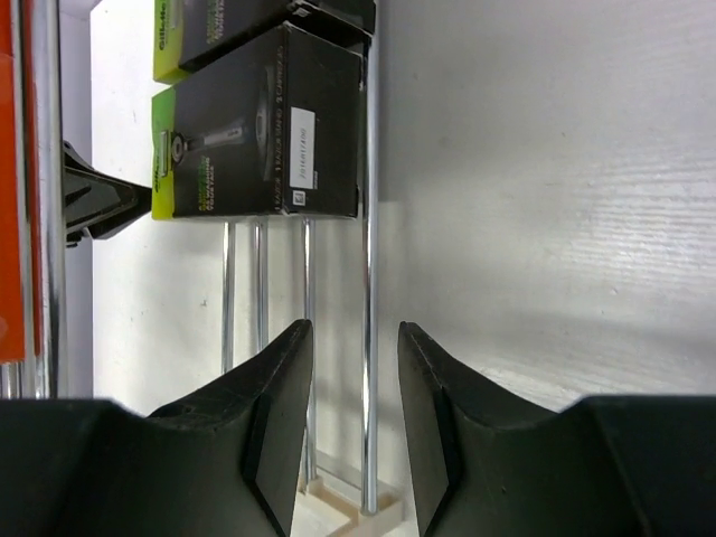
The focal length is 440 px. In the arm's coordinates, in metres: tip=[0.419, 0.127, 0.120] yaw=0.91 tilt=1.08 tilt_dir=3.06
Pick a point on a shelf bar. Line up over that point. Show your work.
Shelf bar: pixel (369, 487)
Spot straight below the gripper: (504, 298)
Offset right in the image ≈ -0.072 m
Offset up in the image ≈ -0.121 m
Image right, in the arm's axes = (cos(yaw), sin(yaw)) = (cos(0.91), sin(0.91)) = (0.614, 0.790)
Image up, in the arm's axes = (-sin(yaw), cos(yaw)) = (-0.790, 0.614)
Move = offset right × image right + offset up × image up = -0.072 × (0.614, 0.790) + (-0.121) × (-0.790, 0.614) = (0.051, -0.131) m
Goal = tip + move = (0.419, 0.127) + (0.051, -0.131) = (0.470, -0.004) m
Length of the move = √(0.051² + (-0.131)²) = 0.141 m
Already lined up (within 0.02 m)? 0.141 ≥ 0.02, so no
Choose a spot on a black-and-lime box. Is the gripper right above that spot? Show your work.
Black-and-lime box: pixel (254, 133)
Spot straight below the gripper: (504, 298)
Offset right in the image ≈ -0.098 m
Offset up in the image ≈ 0.086 m
Image right, in the arm's axes = (cos(yaw), sin(yaw)) = (cos(0.91), sin(0.91)) = (0.614, 0.790)
Image up, in the arm's axes = (-sin(yaw), cos(yaw)) = (-0.790, 0.614)
Move = offset right × image right + offset up × image up = -0.098 × (0.614, 0.790) + 0.086 × (-0.790, 0.614) = (-0.128, -0.025) m
Goal = tip + move = (0.419, 0.127) + (-0.128, -0.025) = (0.291, 0.102) m
Length of the move = √((-0.128)² + (-0.025)²) = 0.130 m
Lined up (within 0.02 m)? 0.130 ≥ 0.02, so no
